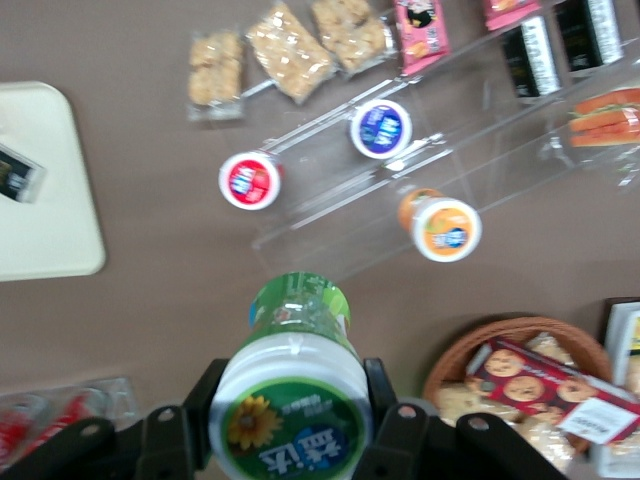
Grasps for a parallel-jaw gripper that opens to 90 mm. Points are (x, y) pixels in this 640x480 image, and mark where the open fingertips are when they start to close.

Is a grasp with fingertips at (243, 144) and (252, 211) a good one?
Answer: Yes

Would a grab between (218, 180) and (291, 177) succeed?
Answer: Yes

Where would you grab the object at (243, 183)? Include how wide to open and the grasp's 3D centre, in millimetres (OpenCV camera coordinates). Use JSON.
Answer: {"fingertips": [[232, 147], [277, 207]], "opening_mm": 76, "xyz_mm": [-72, -65, 401]}

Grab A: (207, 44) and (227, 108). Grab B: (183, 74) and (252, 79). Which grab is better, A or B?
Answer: B

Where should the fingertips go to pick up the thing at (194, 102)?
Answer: [[185, 74], [250, 75]]

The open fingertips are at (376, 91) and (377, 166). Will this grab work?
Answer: Yes

